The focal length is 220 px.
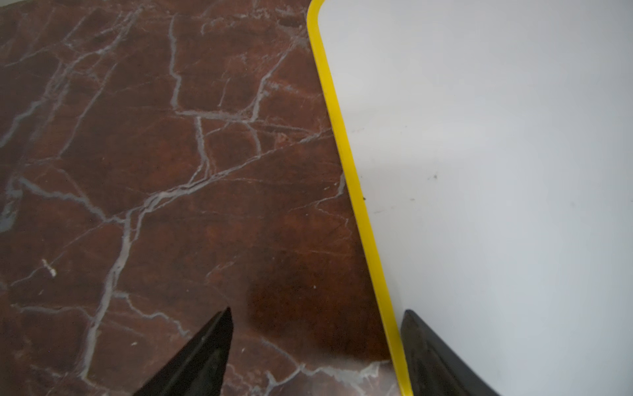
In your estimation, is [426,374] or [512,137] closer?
[426,374]

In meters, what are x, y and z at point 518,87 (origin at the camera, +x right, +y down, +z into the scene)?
(0.096, -0.049, 0.105)

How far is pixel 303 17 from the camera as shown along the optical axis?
12.0 centimetres

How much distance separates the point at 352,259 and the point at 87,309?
143mm

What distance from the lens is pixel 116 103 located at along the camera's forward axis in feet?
0.42

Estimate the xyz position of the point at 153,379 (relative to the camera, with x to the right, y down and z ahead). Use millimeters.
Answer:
(-45, 47, 61)

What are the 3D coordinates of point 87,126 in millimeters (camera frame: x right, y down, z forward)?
(-131, -38, 128)

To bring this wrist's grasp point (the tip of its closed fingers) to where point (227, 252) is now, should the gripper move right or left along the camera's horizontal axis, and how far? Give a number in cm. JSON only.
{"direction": "left", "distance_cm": 4.5}

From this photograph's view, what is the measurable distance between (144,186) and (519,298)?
18.9 cm

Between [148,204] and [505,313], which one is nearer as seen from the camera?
[505,313]

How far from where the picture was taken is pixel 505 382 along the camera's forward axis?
0.308ft

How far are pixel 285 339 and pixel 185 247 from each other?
0.07 meters

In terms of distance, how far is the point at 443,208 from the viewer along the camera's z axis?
104 mm

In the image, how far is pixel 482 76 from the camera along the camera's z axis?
10.7 centimetres

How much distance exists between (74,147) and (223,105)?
9.1cm

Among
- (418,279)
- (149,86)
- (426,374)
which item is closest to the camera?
(426,374)

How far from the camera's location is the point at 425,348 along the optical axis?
2.99 inches

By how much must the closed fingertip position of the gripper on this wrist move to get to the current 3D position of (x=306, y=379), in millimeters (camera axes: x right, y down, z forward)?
(-4, 29, 9)

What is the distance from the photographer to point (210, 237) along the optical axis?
11.5 cm

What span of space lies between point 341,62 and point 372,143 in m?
0.04

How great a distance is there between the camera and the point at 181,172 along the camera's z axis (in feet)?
0.39

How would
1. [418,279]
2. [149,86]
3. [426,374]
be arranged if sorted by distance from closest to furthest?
1. [426,374]
2. [418,279]
3. [149,86]

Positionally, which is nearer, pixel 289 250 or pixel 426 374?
pixel 426 374

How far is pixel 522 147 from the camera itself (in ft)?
0.34

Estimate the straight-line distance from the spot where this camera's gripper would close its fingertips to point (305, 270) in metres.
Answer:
0.02

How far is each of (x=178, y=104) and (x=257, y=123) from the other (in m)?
0.05

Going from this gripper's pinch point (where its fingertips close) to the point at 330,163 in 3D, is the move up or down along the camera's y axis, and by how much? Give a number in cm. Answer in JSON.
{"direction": "up", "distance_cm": 6.6}
